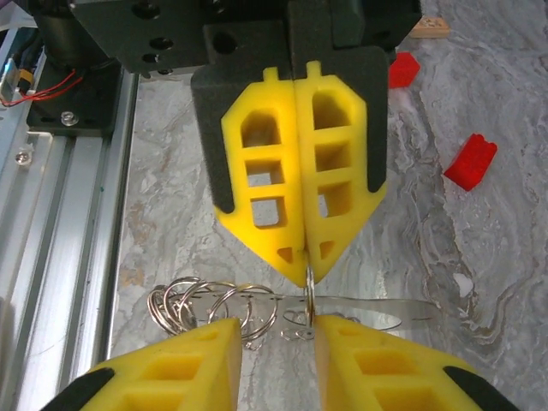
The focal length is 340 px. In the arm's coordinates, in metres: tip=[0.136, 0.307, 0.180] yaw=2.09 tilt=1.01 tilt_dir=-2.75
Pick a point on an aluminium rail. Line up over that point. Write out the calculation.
Aluminium rail: pixel (60, 257)
Spot straight below the gripper: (231, 381)
Offset right in the image ≈ -0.132 m
Offset up in the image ≈ 0.081 m
Image right, in the arm's axes = (cos(yaw), sin(yaw)) = (cos(2.09), sin(2.09)) = (-0.496, 0.868)
Image up, in the arm's axes = (-sin(yaw), cos(yaw)) = (-0.868, -0.496)
Move = offset right × image right + offset up × image up = -0.132 × (-0.496, 0.868) + 0.081 × (-0.868, -0.496) = (-0.005, -0.155) m
Goal = tip + move = (0.136, 0.307) + (-0.005, -0.155) = (0.131, 0.152) m
Distance to move = √((-0.005)² + (-0.155)²) = 0.155 m
Lined up already (within 0.02 m)? 0.155 ≥ 0.02, so no
